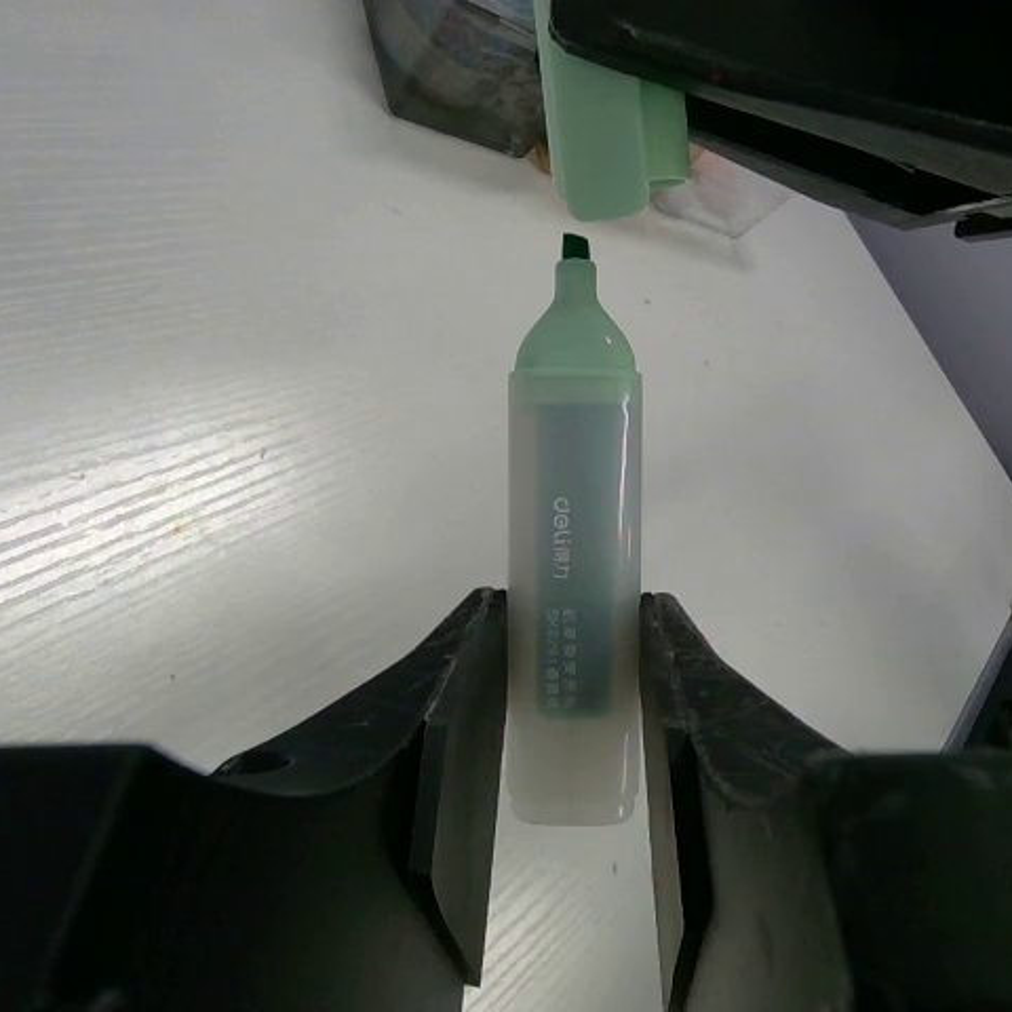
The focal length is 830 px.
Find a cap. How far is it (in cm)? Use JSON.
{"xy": [608, 129], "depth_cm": 13.4}
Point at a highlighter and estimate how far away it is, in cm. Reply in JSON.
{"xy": [570, 570], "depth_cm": 13.8}
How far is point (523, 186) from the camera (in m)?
0.40
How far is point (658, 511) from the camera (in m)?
0.36
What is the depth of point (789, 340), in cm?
50.4
